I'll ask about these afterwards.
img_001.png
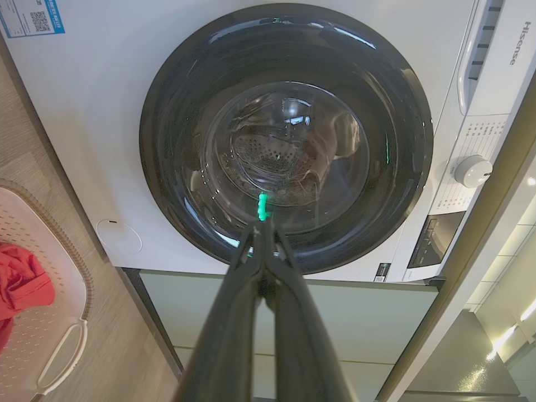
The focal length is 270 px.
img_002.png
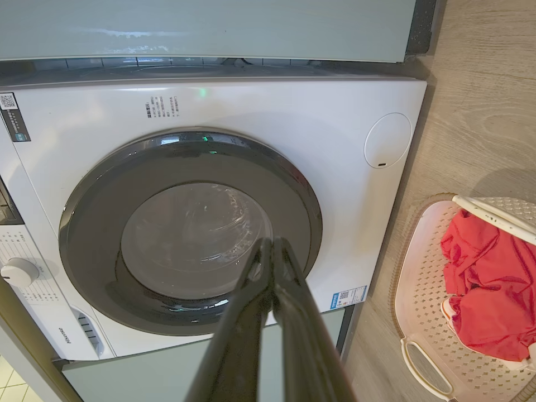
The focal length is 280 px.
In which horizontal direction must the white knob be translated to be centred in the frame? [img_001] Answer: Left.
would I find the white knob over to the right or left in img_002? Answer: Left.
